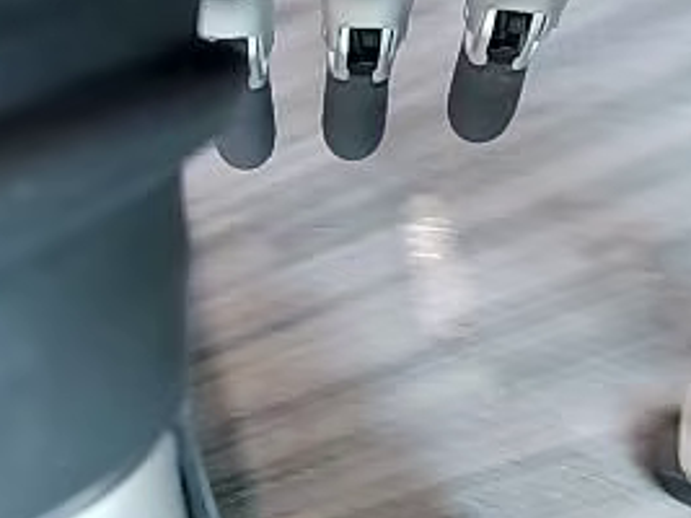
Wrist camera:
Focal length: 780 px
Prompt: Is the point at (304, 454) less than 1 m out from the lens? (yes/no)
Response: Yes

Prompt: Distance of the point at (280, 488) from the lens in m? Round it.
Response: 0.62

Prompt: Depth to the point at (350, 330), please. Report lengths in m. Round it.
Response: 0.63

